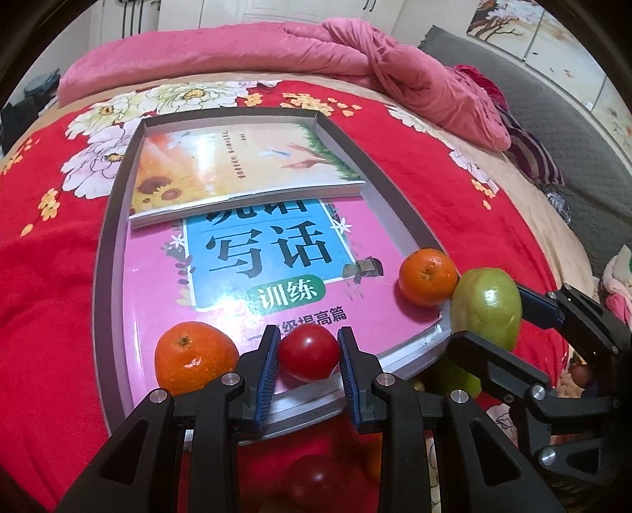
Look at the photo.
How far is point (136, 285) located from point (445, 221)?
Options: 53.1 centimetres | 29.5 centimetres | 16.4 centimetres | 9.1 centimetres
29.5 centimetres
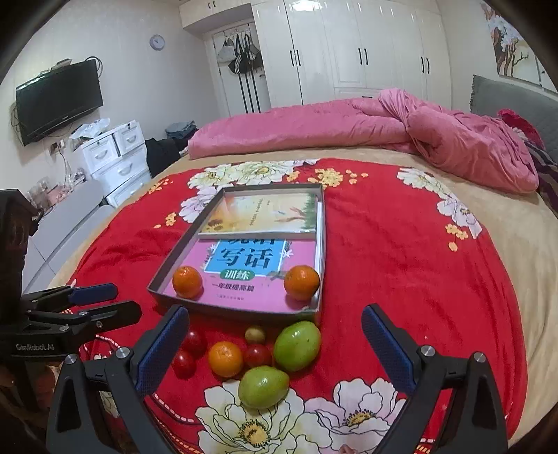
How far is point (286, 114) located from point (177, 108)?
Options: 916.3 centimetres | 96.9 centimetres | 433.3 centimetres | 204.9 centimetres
204.9 centimetres
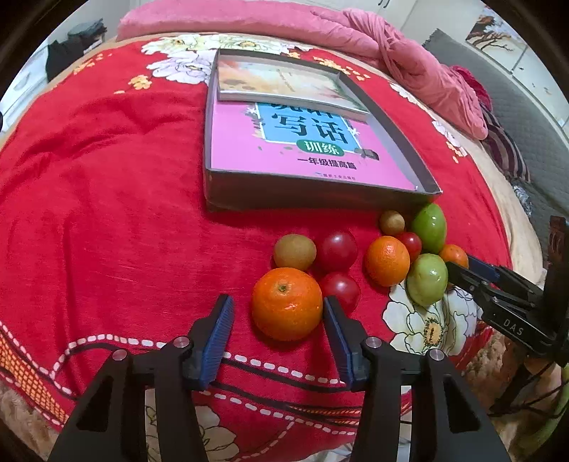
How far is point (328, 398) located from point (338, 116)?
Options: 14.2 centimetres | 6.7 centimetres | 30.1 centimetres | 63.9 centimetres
30.1 centimetres
